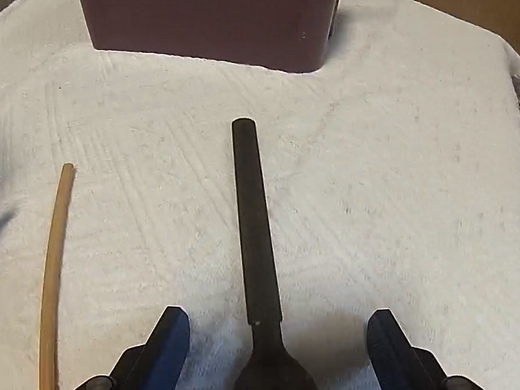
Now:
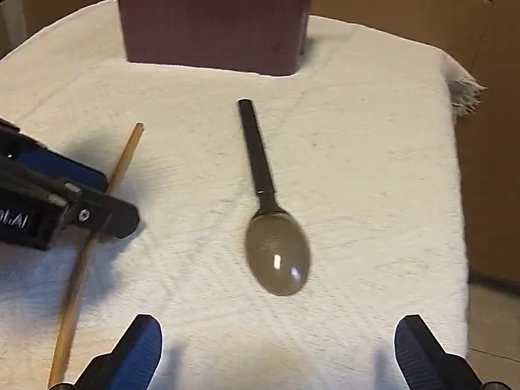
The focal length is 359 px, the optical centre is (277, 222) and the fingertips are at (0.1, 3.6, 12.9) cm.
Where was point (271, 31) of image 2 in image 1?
[289, 5]
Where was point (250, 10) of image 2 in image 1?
out of view
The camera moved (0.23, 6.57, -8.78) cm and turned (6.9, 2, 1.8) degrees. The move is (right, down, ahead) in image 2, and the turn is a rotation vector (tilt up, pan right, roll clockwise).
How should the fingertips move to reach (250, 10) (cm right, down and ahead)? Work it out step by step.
Same point in image 1: out of view, so can't triangulate
Depth ~ 26.3 cm
Right of the camera ~ -2.3 cm
Down from the camera ~ -17.8 cm
From the fingertips = (right, down, depth) - fingertips = (-2.3, -17.8, 26.3) - (0.1, 3.6, 12.9) = (-2.4, -21.4, 13.4) cm
Between the fingers? no
